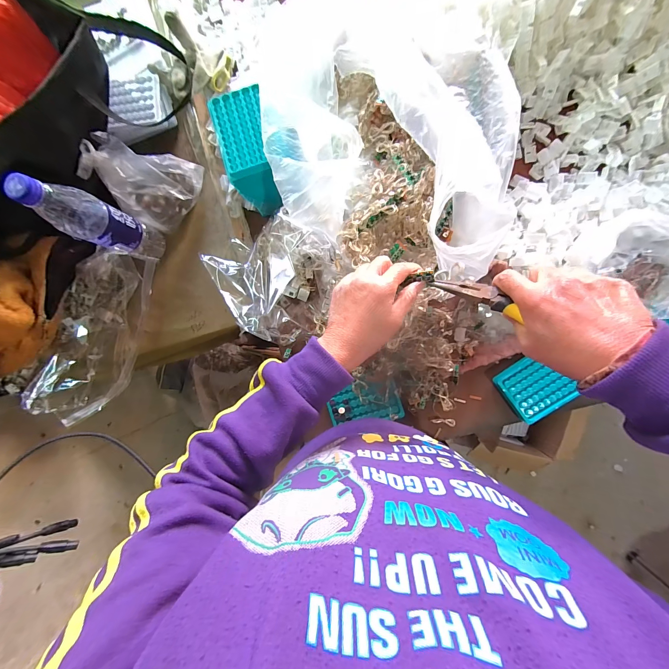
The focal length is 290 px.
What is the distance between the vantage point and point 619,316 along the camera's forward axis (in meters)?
0.213

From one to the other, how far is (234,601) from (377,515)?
0.321ft

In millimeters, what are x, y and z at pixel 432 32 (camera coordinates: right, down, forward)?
(165, -510, 496)

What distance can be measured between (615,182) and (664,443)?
541mm

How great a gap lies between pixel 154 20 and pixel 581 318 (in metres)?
0.895

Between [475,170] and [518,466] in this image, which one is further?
[518,466]

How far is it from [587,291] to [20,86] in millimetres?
835

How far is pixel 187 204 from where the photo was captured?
0.554 metres

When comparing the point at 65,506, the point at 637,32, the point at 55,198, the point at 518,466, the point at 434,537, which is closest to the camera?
the point at 434,537

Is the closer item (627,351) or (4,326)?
(627,351)

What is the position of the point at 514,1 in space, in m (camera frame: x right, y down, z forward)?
(0.286, -0.528, 0.466)

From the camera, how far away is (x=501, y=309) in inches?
10.83

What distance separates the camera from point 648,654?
0.145m

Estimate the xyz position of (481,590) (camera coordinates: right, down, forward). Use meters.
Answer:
(0.079, 0.138, 0.158)

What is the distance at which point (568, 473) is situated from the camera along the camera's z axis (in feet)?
4.032

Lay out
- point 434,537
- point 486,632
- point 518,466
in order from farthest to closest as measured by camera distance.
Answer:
1. point 518,466
2. point 434,537
3. point 486,632

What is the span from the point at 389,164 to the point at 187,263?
410 mm

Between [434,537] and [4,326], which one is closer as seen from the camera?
[434,537]

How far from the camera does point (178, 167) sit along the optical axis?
20.72 inches

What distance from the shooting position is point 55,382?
0.458 metres

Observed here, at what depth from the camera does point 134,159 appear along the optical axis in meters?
0.489

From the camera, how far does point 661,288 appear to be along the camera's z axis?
517 millimetres

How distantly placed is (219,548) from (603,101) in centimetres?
82.3
